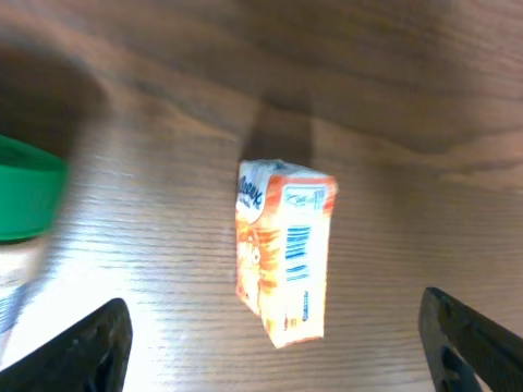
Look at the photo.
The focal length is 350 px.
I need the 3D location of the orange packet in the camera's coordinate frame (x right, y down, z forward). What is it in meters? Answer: 0.007, -0.001, 0.131
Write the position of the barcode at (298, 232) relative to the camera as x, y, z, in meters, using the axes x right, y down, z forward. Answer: 0.012, 0.015, 0.137
